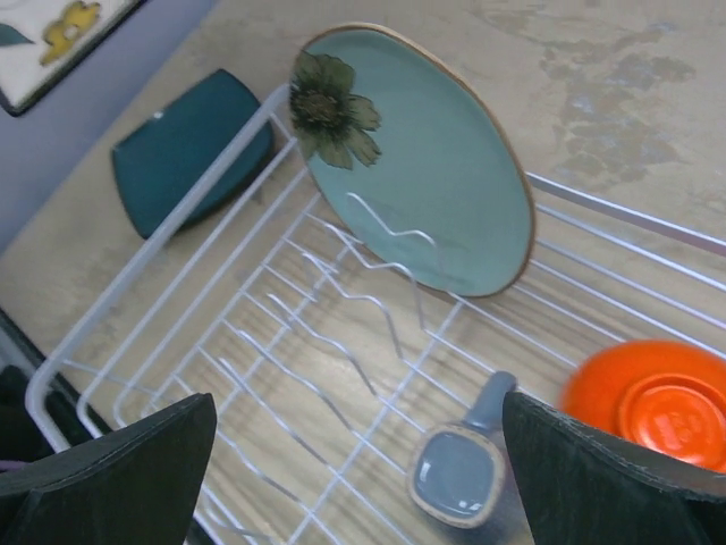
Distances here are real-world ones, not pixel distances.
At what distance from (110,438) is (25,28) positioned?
0.308m

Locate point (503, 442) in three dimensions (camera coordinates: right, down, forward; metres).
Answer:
(0.067, 0.081, 0.234)

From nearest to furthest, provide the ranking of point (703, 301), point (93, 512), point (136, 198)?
1. point (93, 512)
2. point (703, 301)
3. point (136, 198)

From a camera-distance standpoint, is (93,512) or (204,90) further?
(204,90)

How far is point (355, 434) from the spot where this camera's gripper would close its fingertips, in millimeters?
236

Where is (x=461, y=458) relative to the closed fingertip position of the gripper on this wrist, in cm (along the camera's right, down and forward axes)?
(4.8, 4.9, 8.4)

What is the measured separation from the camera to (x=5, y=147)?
593 millimetres

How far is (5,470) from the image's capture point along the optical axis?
14.97 inches

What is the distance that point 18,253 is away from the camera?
60.1 centimetres

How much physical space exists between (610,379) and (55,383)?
1.620 feet

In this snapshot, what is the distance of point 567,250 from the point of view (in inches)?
14.76

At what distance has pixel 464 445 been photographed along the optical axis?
9.11 inches

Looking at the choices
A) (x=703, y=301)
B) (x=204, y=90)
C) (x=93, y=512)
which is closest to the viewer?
(x=93, y=512)

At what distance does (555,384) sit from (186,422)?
28.2cm

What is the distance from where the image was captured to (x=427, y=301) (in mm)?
395

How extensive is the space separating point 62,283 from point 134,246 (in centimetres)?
9.8

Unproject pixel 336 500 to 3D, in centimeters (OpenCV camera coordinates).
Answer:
(-1.9, 16.4, 35.2)

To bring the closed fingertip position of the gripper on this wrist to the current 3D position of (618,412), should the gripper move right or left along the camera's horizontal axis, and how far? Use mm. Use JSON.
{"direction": "right", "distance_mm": 130}

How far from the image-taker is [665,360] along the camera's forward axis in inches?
10.12

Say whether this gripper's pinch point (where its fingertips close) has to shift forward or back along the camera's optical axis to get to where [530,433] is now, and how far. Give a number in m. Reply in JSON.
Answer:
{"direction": "back", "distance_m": 0.025}

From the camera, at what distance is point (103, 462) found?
0.275 feet

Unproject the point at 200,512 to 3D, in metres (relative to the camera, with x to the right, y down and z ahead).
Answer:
(-0.128, 0.188, 0.380)

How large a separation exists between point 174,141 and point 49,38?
10.38 inches

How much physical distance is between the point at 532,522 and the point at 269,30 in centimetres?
64.9

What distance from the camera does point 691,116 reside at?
38.8cm

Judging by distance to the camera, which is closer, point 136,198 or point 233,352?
point 233,352

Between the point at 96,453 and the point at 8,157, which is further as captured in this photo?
the point at 8,157
